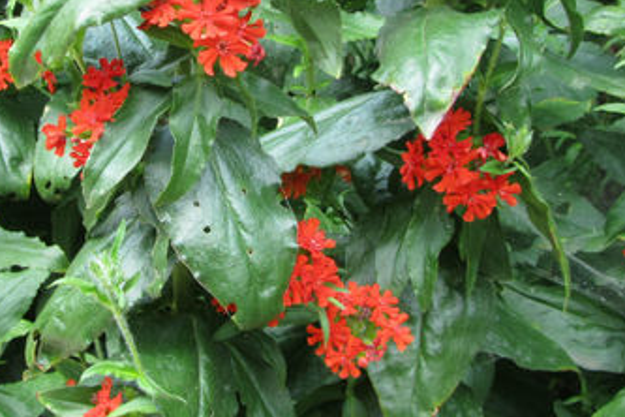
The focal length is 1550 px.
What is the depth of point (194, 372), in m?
0.948
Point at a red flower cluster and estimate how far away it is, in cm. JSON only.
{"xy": [213, 23], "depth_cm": 84.1}
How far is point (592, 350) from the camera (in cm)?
110.3
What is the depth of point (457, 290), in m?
1.013
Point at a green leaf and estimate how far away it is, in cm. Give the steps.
Location: (231, 226)
Edge pixels: (218, 126), (265, 322)
Apparent size = √((265 - 218)² + (322 - 126)²) = 202 px
Actual size ≈ 11.5 cm
Distance from the camera = focal length · actual size / apparent size = 1550 · 11.5 / 202 = 88.2 cm
